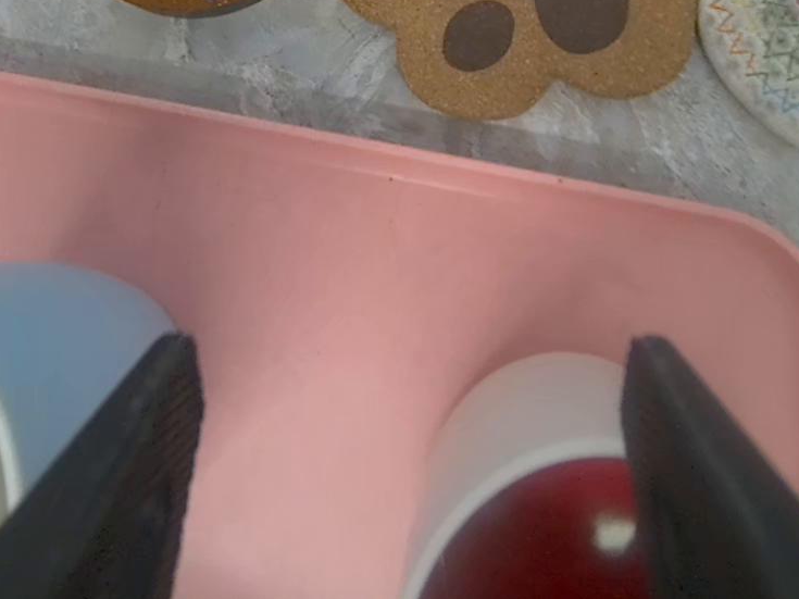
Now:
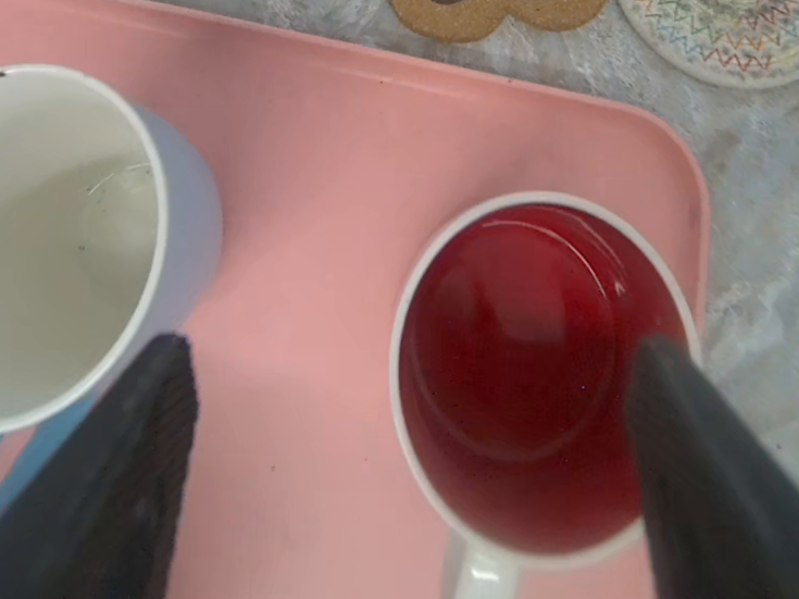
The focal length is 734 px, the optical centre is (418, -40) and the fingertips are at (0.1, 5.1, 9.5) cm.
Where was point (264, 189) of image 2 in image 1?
[246, 326]
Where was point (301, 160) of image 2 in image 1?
[288, 290]
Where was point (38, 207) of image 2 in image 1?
out of view
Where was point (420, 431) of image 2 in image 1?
out of view
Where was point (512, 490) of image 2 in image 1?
out of view
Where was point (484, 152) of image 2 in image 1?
[529, 275]
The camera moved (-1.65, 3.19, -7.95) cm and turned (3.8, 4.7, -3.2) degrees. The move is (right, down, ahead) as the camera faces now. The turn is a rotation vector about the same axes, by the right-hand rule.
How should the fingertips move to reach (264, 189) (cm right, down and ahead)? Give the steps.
In image 1: (246, 326)
Lens distortion: small
Corrected for the turn = (246, 326) rotated by (-3.8, -4.7, 3.2) degrees = (150, 386)
Parallax in y = 386 − 189 = 197 px
Pixels from centre = 386 − (-40) = 426 px
Depth = (focal length × move down − pixels from centre × move ahead) / parallax = (734 × 3.19 − 426 × (-7.95)) / 197 = (2341.46 − (-3386.7)) / 197 = 5728.16 / 197 = 29.1 cm
Right of the camera ≈ -6.1 cm
Down from the camera ≈ 8.5 cm
Offset = (right, down, depth) − fingertips = (-6.1, 8.5, 29.1) − (0.1, 5.1, 9.5) = (-6.2, 3.4, 19.6) cm
Between the fingers? no
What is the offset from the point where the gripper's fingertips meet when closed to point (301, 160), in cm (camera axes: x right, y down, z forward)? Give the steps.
In image 1: (288, 290)
Lens distortion: small
Corrected for the turn = (288, 290) rotated by (-3.8, -4.7, 3.2) degrees = (199, 348)
Parallax in y = 348 − 160 = 188 px
Pixels from centre = 348 − (-40) = 388 px
Depth = (focal length × move down − pixels from centre × move ahead) / parallax = (734 × 3.19 − 388 × (-7.95)) / 188 = (2341.46 − (-3084.6)) / 188 = 5426.06 / 188 = 28.9 cm
Right of the camera ≈ -4.6 cm
Down from the camera ≈ 7.3 cm
Offset = (right, down, depth) − fingertips = (-4.6, 7.3, 28.9) − (0.1, 5.1, 9.5) = (-4.7, 2.2, 19.4) cm
Between the fingers? no
